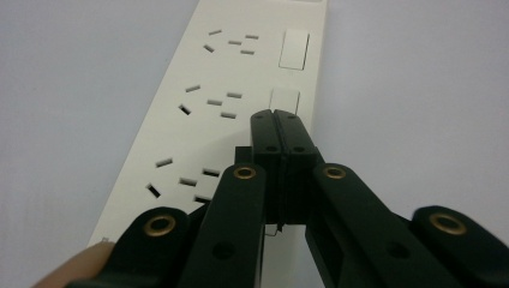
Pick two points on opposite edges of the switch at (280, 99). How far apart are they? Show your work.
Physical span ≈ 1.5 cm
Opposite edges: (270, 97), (297, 102)
Span in pixels = √((297 - 270)² + (102 - 97)²) = 27 px
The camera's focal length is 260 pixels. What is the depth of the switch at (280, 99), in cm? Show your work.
Distance from the camera = focal length · physical span / span in pixels = 260 · 1.5 / 27 = 14.4 cm
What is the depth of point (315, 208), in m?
0.080
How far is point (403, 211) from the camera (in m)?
0.130
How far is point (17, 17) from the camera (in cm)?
22.3
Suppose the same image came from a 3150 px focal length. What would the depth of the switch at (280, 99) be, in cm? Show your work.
Distance from the camera = focal length · physical span / span in pixels = 3150 · 1.5 / 27 = 175.0 cm
